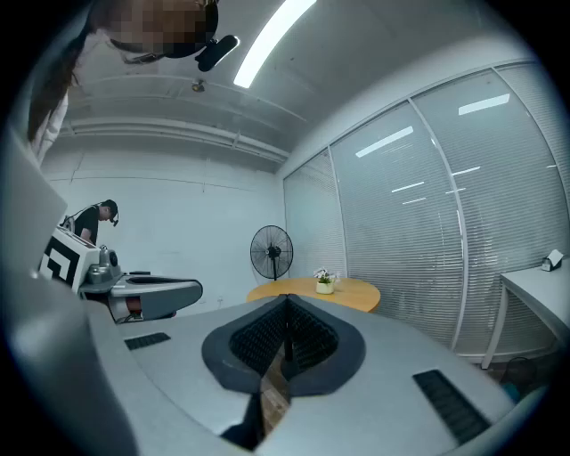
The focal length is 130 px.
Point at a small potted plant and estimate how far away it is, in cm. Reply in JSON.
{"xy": [325, 284], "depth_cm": 89.2}
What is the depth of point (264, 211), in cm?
237.3
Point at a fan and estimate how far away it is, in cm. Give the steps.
Location: (272, 248)
Edges: (250, 252), (292, 252)
Size in pixels = 292 - 250 = 42 px
Actual size ≈ 62.3 cm
Depth = focal length × actual size / size in pixels = 130 × 62.3 / 42 = 192.8 cm
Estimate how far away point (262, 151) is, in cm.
212.2
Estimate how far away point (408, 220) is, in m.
0.898
